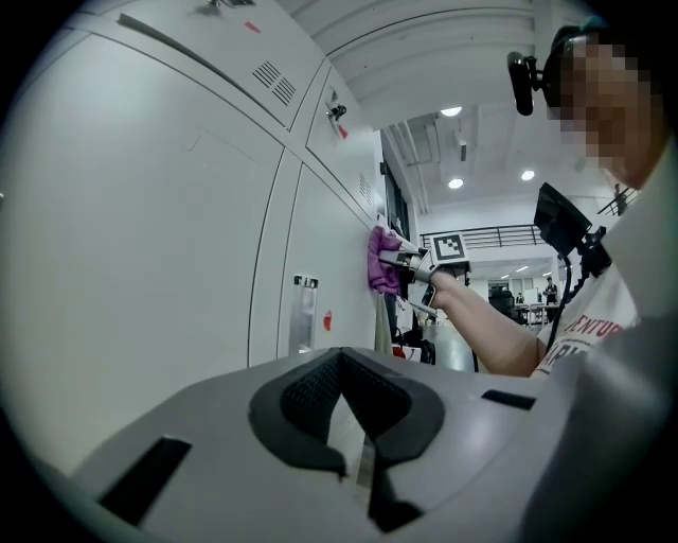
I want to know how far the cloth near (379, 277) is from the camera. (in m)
0.36 metres
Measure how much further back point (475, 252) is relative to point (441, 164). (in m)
0.80 metres
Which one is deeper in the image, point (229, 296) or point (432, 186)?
point (432, 186)
